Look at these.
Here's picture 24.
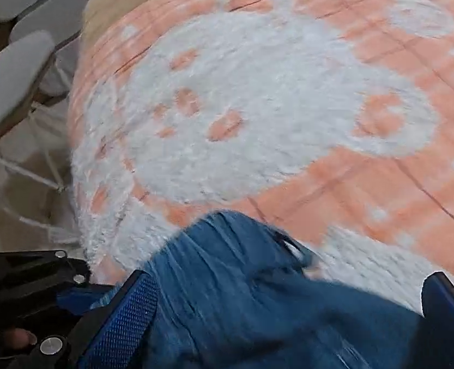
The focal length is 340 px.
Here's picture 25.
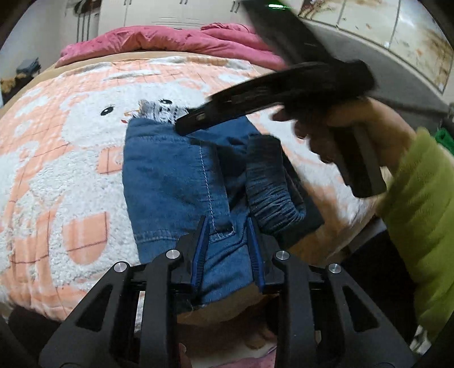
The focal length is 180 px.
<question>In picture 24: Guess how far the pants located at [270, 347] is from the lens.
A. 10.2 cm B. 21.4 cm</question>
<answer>A.</answer>
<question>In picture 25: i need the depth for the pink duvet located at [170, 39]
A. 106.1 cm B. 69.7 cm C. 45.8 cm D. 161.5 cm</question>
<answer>B.</answer>
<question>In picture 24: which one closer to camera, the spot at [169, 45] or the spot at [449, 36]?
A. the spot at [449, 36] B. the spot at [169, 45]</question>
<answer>A.</answer>
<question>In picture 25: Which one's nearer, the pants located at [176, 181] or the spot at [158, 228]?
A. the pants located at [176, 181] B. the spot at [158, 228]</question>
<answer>B.</answer>
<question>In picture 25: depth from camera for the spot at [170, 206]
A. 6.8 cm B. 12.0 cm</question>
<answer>B.</answer>
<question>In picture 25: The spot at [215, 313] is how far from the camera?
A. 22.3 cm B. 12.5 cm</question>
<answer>B.</answer>
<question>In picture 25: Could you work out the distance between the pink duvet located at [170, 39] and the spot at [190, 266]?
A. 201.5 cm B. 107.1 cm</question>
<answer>B.</answer>
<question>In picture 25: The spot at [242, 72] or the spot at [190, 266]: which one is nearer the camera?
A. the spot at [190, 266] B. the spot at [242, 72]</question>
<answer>A.</answer>
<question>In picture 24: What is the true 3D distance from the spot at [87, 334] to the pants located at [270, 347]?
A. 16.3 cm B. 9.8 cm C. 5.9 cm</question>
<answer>C.</answer>
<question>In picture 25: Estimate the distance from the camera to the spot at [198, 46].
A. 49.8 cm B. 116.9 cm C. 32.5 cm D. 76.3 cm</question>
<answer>D.</answer>
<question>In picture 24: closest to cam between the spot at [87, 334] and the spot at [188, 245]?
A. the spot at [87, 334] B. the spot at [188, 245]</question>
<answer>A.</answer>
